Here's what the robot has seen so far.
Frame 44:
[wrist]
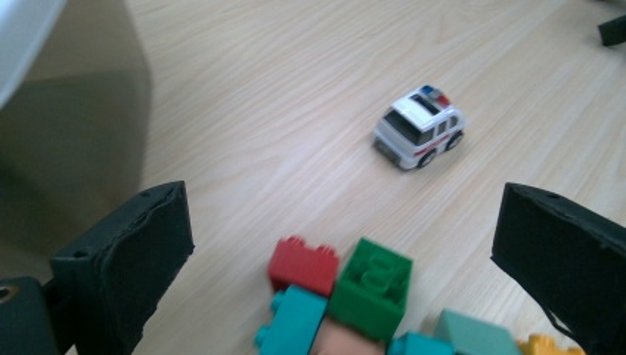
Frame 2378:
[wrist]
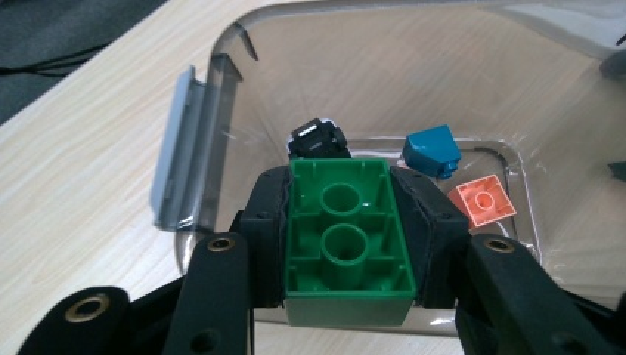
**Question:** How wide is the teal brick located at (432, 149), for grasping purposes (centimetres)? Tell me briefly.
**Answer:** 3.9 centimeters or so.

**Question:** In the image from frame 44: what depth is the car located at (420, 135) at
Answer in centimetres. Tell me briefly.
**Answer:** It's roughly 19.9 centimeters from the lens.

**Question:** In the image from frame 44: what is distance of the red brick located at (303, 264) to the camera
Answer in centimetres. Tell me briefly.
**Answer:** 15.2 centimeters, roughly.

